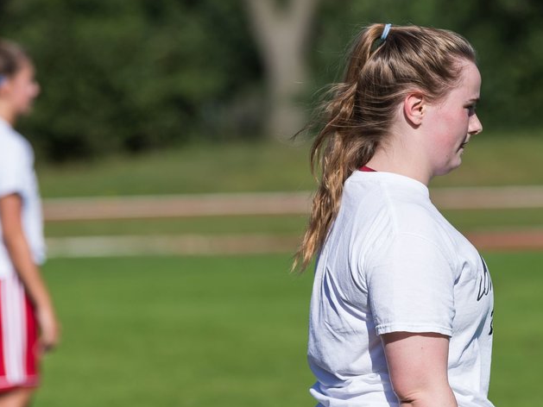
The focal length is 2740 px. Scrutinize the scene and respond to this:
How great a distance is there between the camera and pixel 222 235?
45.4 m

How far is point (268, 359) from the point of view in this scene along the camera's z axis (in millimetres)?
22493

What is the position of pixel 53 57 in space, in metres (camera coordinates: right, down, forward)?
(-5.99, -4.03, 75.83)

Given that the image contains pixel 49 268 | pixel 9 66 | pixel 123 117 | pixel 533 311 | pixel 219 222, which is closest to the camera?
pixel 9 66

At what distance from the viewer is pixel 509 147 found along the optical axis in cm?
6615

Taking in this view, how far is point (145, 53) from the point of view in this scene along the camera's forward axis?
263 feet

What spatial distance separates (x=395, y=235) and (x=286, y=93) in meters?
66.7

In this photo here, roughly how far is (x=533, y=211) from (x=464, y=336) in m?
45.1

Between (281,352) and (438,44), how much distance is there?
1719 cm

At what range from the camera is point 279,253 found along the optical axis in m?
40.1

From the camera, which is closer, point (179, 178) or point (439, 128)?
point (439, 128)

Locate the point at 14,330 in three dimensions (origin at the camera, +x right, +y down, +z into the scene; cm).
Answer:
(-112, 56, 1203)

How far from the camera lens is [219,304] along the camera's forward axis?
95.5 feet

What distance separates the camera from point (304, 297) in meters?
30.3

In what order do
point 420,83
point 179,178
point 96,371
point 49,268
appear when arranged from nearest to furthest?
1. point 420,83
2. point 96,371
3. point 49,268
4. point 179,178

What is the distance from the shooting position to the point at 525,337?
2386 centimetres

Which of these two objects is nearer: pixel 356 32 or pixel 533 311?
pixel 356 32

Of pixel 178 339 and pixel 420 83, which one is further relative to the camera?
pixel 178 339

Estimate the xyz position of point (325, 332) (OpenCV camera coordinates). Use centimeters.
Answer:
(12, 29, 610)

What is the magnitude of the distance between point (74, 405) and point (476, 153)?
152 feet

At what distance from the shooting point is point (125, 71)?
7757 centimetres

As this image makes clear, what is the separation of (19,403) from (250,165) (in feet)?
171

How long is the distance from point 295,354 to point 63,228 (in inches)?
1021
